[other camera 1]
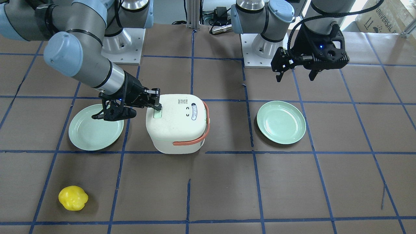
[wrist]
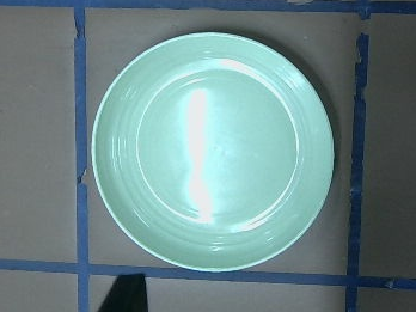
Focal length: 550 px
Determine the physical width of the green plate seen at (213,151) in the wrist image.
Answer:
approx. 20.3 cm
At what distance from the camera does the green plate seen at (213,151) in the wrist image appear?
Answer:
approx. 47.8 cm
